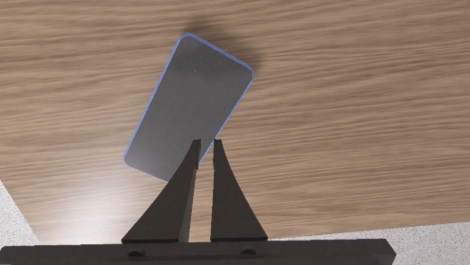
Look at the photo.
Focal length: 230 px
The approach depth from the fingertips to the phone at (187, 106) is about 70 mm.
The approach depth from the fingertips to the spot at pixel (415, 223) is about 81 mm.
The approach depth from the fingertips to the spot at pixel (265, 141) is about 79 mm.
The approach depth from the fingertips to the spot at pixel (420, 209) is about 81 mm.
